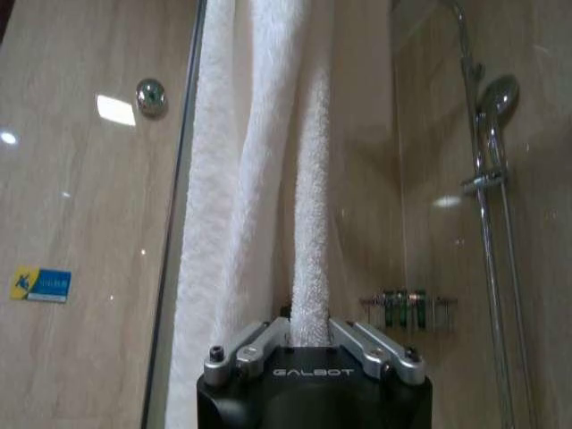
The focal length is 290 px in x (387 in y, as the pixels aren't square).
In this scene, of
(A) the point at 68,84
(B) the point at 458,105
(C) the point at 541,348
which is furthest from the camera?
(B) the point at 458,105

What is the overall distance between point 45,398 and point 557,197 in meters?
1.323

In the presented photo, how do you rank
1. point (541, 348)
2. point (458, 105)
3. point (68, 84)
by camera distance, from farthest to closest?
point (458, 105), point (68, 84), point (541, 348)

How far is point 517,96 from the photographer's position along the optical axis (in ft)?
2.688

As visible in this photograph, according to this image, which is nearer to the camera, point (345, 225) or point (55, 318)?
point (55, 318)

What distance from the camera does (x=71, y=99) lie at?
0.858 meters

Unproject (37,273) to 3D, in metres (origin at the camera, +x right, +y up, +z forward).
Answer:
(-0.659, -0.106, 0.761)

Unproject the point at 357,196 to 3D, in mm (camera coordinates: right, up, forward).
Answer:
(275, 69, 1155)

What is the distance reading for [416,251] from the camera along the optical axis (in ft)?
3.720

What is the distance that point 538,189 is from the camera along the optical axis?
755 mm

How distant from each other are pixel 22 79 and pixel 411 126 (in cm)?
134.1

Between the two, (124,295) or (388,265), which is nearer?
(124,295)

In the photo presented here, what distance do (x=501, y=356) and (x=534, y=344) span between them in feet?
0.245

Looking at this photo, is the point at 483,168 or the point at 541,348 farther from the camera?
the point at 483,168

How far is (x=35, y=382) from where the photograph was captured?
71.9 cm

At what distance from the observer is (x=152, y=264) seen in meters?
0.854

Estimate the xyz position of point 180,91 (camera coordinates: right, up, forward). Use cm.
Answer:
(-35.7, 31.9, 96.7)

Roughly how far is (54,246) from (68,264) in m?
0.054

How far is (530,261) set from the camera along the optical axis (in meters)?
0.756

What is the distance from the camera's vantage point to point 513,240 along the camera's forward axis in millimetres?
794

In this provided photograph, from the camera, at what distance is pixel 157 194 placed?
0.896 meters

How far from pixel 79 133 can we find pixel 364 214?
3.201ft

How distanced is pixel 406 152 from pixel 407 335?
57.3 cm
